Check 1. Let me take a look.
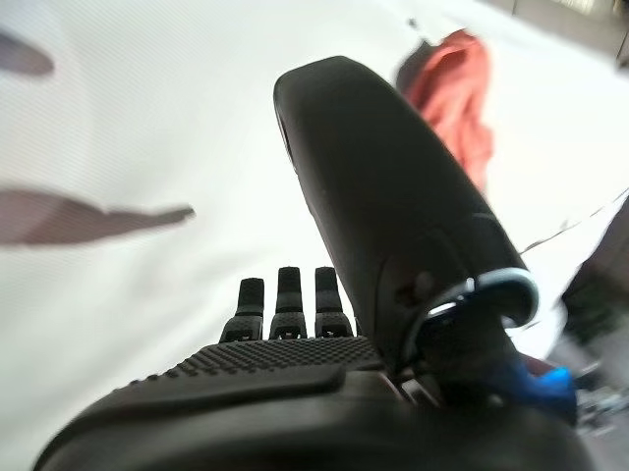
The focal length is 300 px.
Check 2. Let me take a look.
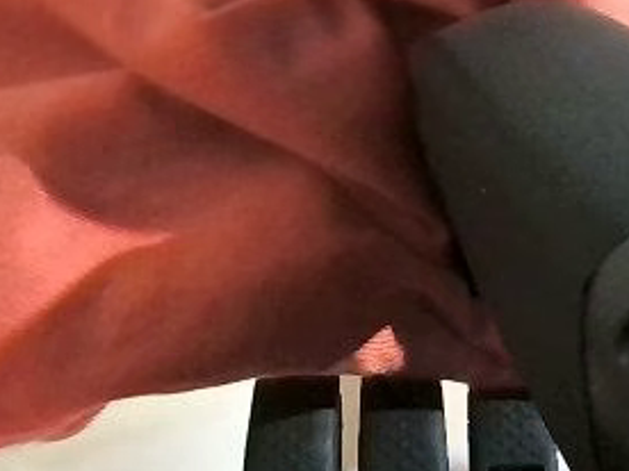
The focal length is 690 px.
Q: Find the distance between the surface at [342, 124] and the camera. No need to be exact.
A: 0.09 meters
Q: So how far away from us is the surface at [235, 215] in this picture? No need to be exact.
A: 0.10 meters
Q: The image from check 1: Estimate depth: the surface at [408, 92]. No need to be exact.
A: 0.30 meters
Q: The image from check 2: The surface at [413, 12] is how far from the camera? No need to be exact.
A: 0.09 meters
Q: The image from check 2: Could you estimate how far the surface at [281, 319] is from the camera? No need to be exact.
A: 0.10 meters
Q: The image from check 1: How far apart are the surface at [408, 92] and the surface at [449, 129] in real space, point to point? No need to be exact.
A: 0.06 meters
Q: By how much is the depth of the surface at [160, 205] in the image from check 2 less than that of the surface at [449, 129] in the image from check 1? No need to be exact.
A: 0.21 meters
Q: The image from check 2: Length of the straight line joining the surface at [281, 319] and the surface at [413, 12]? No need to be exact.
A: 0.04 meters
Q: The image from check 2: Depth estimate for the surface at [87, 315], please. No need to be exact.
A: 0.10 meters
